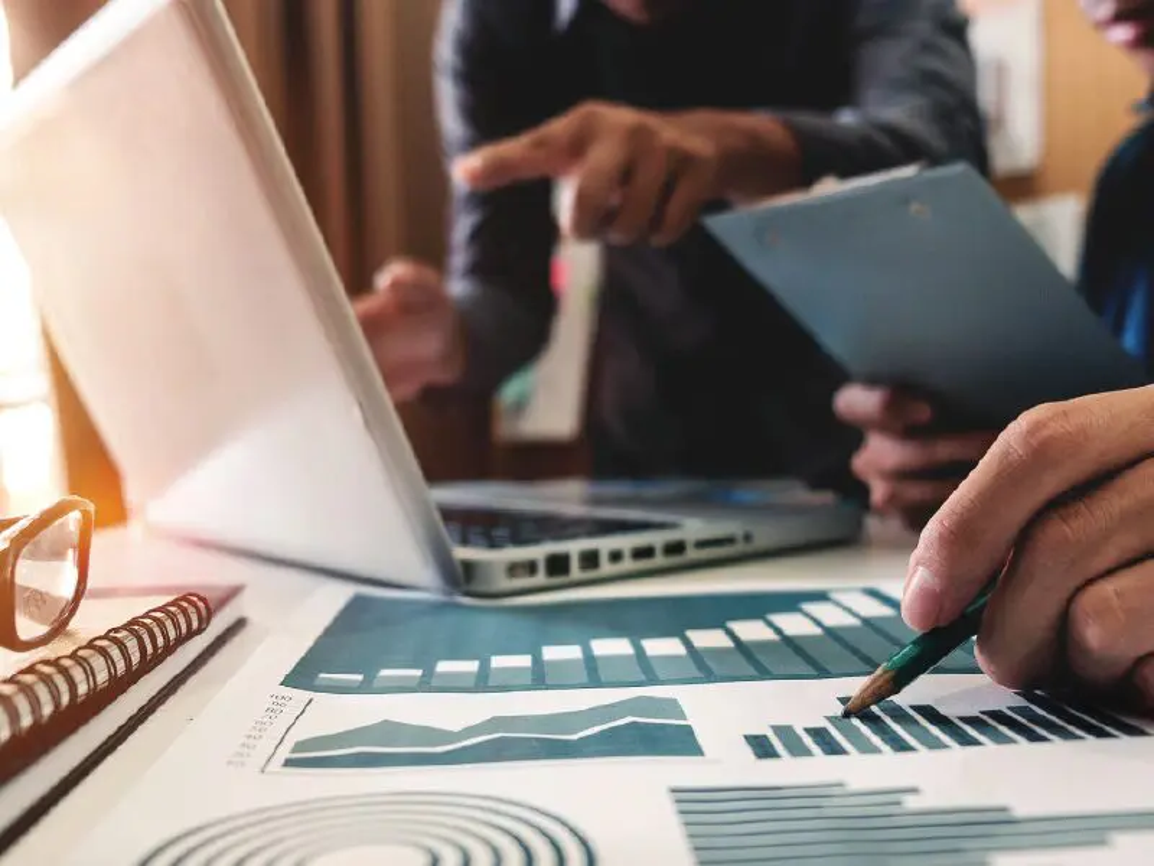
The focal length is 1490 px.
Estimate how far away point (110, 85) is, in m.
0.574
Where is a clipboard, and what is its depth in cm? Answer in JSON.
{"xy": [929, 293], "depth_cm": 67.6}
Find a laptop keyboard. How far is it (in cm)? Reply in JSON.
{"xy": [531, 526], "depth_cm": 74.3}
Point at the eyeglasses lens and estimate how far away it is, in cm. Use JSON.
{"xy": [46, 578], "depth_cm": 49.6}
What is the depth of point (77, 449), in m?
1.061
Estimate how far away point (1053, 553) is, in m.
0.486
